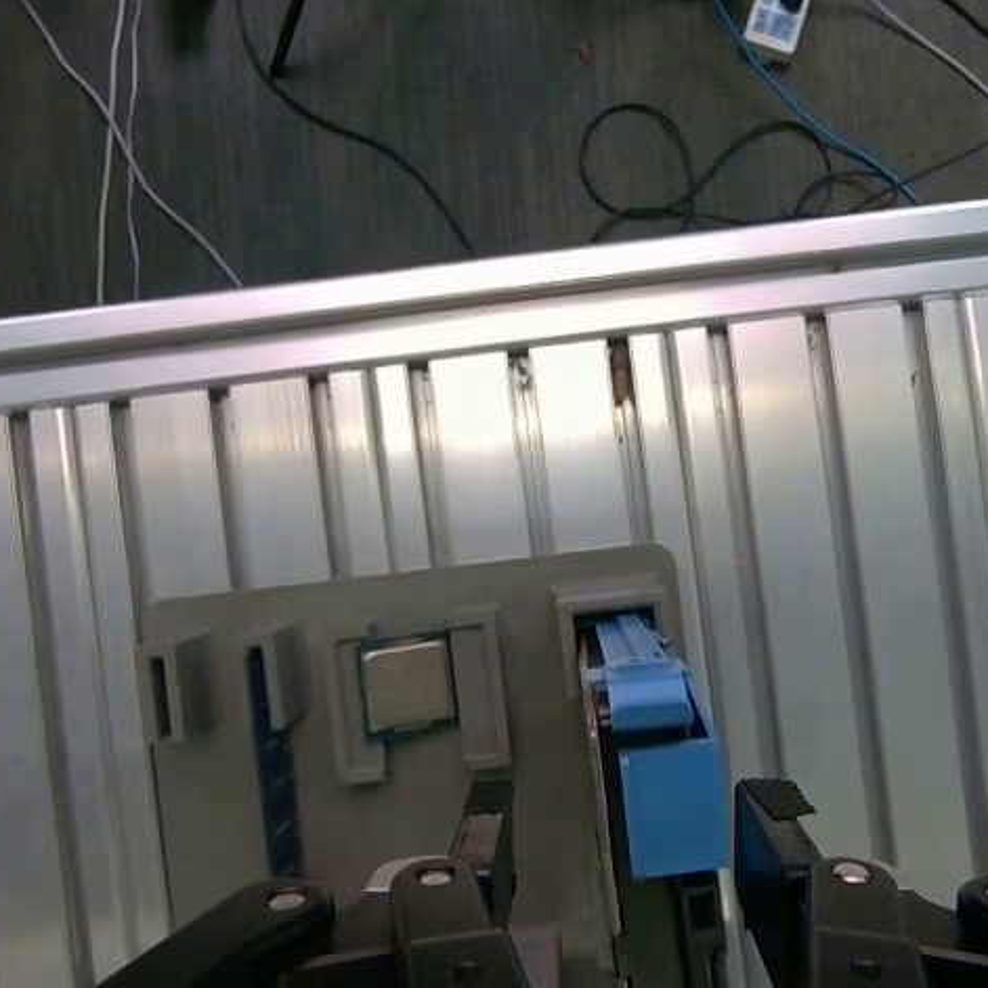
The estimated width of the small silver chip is 31 mm.
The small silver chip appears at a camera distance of 310 mm.
